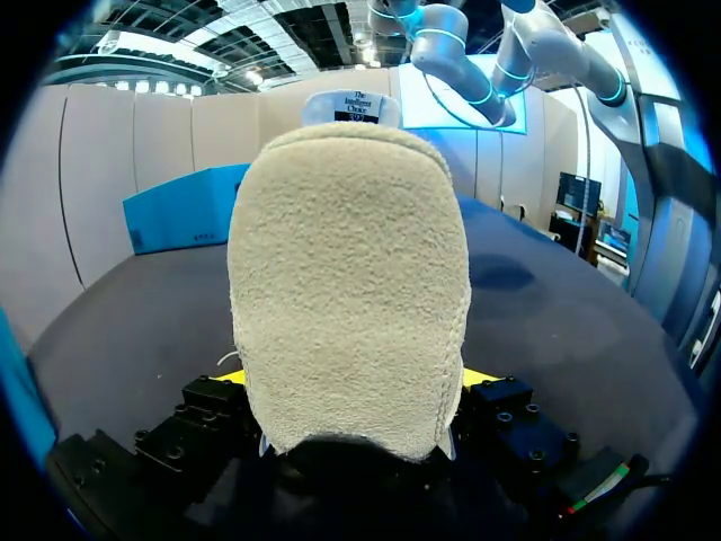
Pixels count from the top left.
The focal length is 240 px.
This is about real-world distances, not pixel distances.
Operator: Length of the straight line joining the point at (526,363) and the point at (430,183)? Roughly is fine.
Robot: 0.15 m
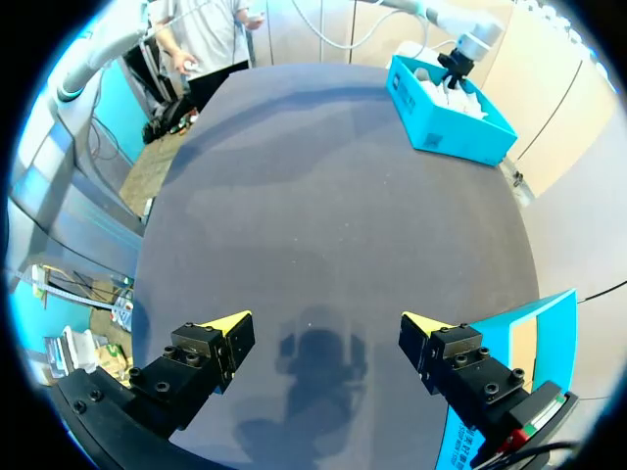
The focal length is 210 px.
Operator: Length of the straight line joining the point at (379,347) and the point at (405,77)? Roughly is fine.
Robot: 0.64 m
